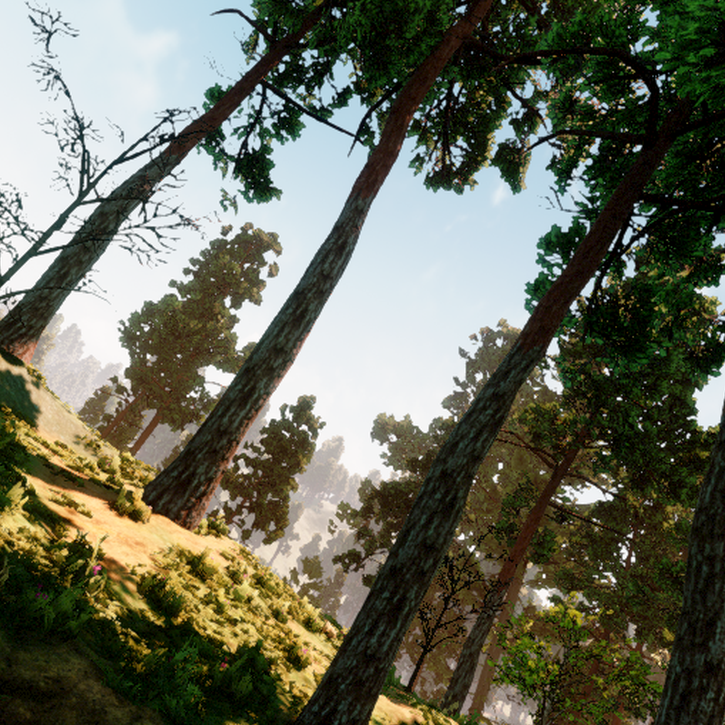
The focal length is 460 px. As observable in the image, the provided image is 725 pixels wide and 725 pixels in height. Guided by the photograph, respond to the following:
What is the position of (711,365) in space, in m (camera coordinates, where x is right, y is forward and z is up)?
(14.30, 19.36, -0.23)

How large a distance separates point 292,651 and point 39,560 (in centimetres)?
465

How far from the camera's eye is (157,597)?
5.78 meters

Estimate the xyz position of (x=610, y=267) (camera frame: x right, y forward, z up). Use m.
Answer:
(5.88, 11.32, 2.21)

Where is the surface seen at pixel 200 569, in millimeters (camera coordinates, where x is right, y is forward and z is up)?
(-2915, 7767, -3714)

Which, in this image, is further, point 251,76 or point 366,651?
point 251,76

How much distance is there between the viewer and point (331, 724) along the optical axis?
15.5ft

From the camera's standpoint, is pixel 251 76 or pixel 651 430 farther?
pixel 651 430

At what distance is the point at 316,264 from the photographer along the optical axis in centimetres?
1271

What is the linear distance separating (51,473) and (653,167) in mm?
12387

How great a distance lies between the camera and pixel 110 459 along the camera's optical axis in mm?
12246

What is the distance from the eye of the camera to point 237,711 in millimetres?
4673

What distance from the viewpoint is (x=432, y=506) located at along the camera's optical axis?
5872 millimetres

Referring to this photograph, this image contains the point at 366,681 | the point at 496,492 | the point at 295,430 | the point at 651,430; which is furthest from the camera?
the point at 496,492

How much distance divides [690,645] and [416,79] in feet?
58.1

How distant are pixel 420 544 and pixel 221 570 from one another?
5.27 metres

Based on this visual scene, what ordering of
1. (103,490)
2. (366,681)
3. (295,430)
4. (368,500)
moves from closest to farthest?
(366,681), (103,490), (368,500), (295,430)

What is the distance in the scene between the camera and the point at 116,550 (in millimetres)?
6524

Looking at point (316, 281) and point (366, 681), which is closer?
point (366, 681)

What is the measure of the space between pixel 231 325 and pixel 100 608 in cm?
5189

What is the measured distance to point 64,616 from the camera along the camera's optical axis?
335 centimetres

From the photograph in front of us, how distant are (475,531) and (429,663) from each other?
17919 mm

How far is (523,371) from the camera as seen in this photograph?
697cm
